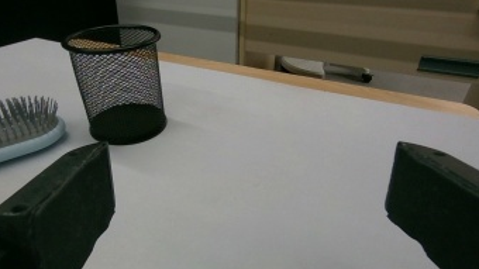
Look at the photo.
From this photo, how wide is the pen cup @ (116, 83) in inches? A rough figure will do.
3 in.

What distance separates the pen cup @ (116, 83) from the camera in inches? A rough figure will do.
11 in.

How long is it, the pen cup @ (116, 83) in inches? A rough figure will do.
5 in.

